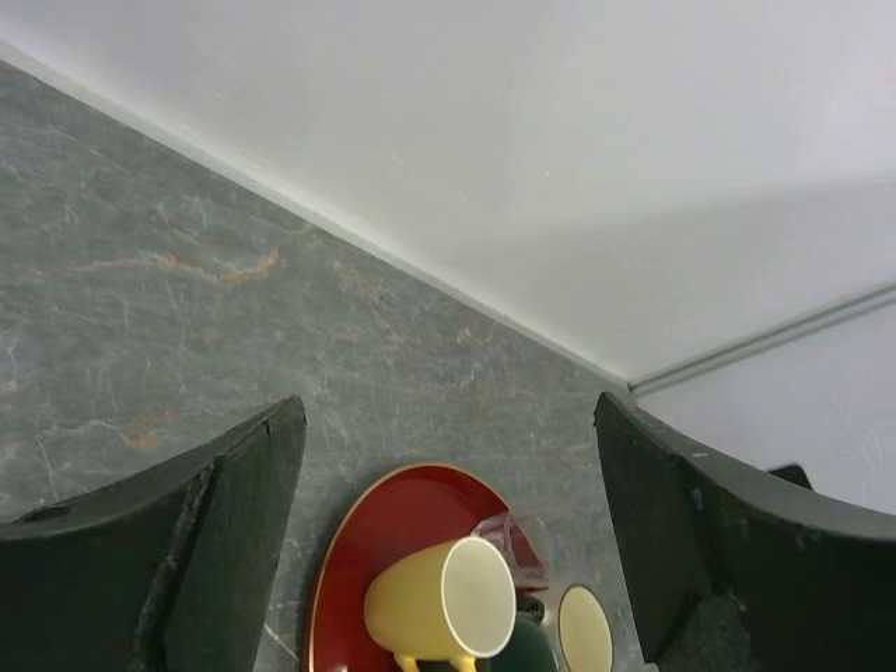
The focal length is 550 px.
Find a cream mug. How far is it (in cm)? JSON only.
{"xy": [443, 605], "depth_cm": 37.0}
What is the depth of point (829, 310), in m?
0.893
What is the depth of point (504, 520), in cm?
57.1
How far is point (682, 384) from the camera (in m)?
1.051
